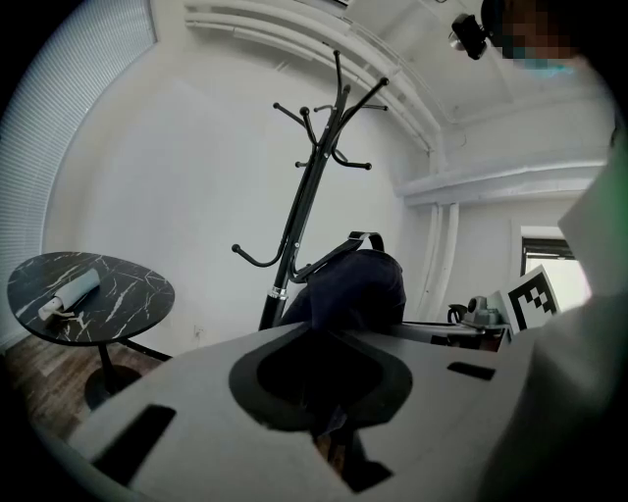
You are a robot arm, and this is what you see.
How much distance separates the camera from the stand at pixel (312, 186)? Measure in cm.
approximately 34.6 cm

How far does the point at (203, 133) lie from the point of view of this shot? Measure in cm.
approximately 70.6 cm

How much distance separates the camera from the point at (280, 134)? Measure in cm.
approximately 91.6 cm

